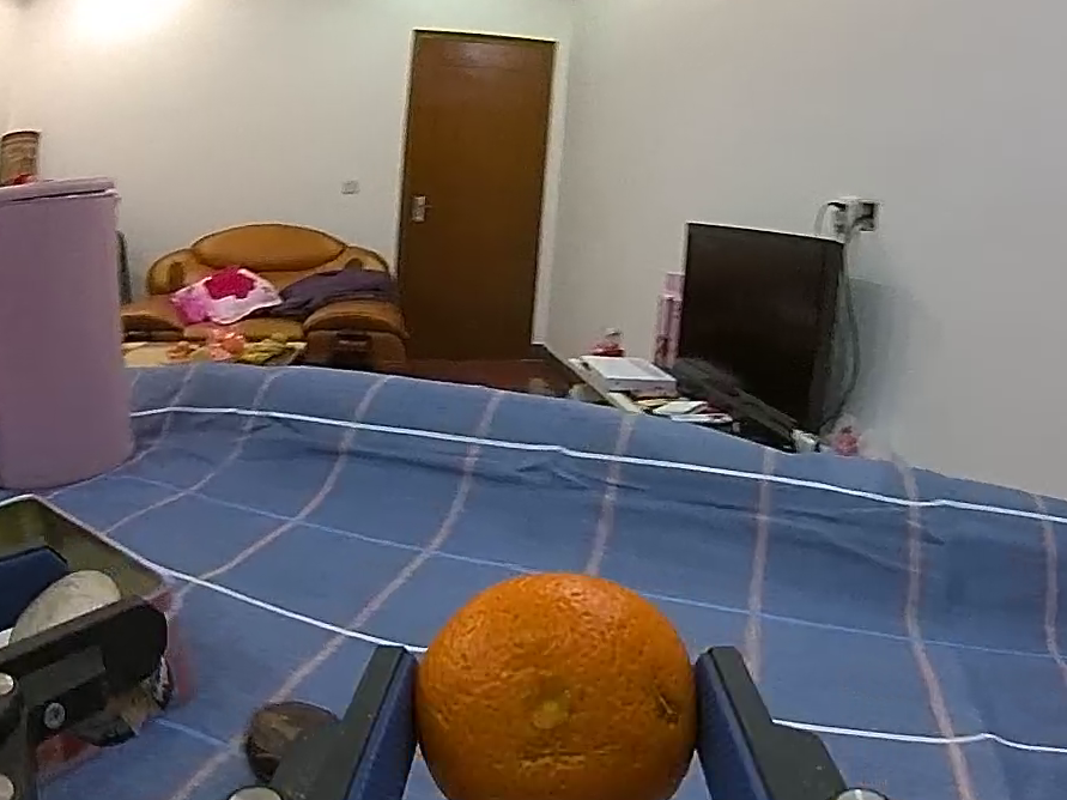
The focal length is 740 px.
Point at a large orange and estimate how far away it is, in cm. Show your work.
Location: (552, 689)
Endpoints: (417, 720), (693, 700)
Apparent span = √((693 − 417)² + (720 − 700)²) = 277 px
Real span ≈ 4.2 cm
Distance from the camera = focal length × real span ÷ apparent span = 740 × 4.2 ÷ 277 = 11.2 cm
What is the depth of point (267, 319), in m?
3.182
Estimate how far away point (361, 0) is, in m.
3.605
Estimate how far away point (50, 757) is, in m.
0.200
